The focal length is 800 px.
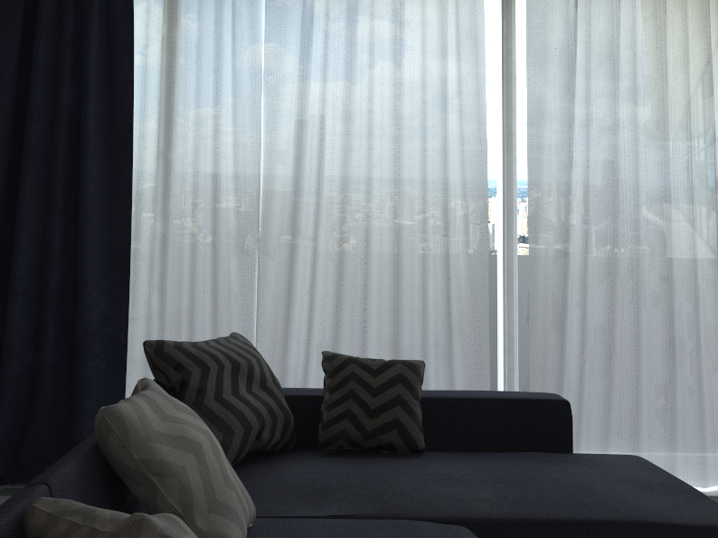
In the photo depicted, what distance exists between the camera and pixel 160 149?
382cm

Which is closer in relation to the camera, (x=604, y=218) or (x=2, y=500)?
(x=2, y=500)

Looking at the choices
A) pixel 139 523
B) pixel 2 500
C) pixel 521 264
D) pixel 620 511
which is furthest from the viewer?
pixel 521 264

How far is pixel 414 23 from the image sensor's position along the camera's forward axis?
3906 millimetres

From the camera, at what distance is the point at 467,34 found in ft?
12.8

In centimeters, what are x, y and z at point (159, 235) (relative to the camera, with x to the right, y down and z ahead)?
(-95, -16, 379)

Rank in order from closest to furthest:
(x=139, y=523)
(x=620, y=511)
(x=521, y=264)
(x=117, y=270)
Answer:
(x=139, y=523)
(x=620, y=511)
(x=117, y=270)
(x=521, y=264)

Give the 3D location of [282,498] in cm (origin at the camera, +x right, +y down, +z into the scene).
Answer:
(-23, 68, 249)

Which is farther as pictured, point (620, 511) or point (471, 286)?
point (471, 286)

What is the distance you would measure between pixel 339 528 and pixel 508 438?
121 cm

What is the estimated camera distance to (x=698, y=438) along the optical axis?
154 inches

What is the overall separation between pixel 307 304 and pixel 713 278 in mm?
1940

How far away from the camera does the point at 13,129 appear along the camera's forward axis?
12.2 ft

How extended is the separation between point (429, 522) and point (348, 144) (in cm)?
196

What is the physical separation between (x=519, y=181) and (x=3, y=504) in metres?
3.16

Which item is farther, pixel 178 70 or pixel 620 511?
pixel 178 70

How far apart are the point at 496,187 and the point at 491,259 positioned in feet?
1.19

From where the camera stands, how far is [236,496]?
1953mm

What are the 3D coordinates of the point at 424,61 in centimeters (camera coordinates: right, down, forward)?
(32, -102, 385)

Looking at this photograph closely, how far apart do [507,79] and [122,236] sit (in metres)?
2.04

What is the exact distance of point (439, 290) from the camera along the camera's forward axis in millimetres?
3900

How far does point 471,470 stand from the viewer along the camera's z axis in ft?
9.13

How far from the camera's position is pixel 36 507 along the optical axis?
4.41 feet
